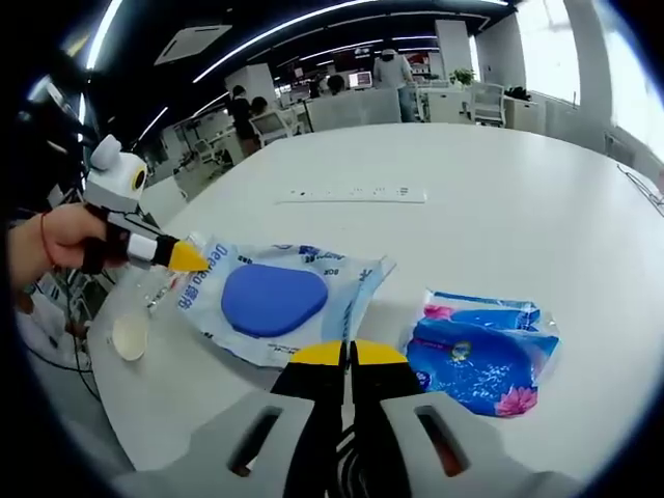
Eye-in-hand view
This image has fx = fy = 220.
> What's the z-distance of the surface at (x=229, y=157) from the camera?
I'd estimate 377.7 cm.
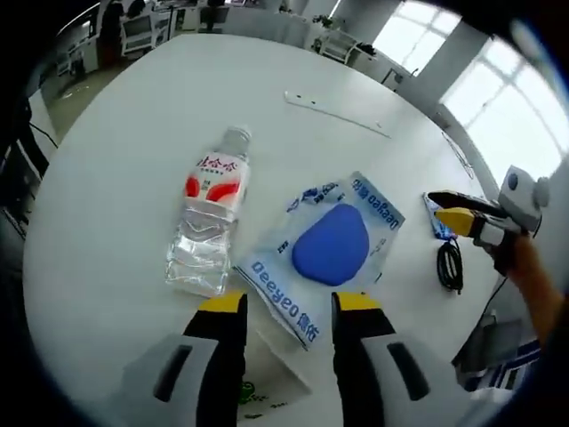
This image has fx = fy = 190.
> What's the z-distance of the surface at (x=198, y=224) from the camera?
I'd estimate 12.2 cm.
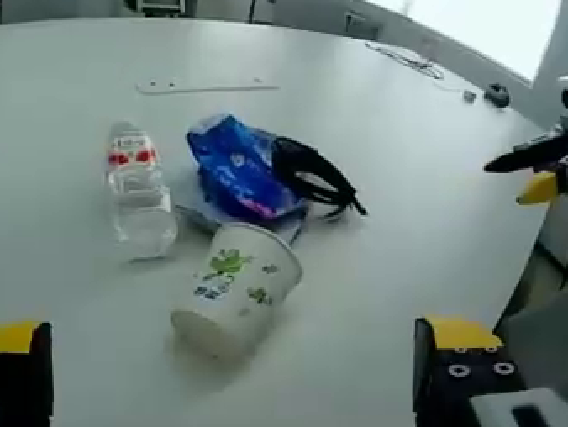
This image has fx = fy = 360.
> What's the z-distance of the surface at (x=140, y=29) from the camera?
I'd estimate 82.7 cm.
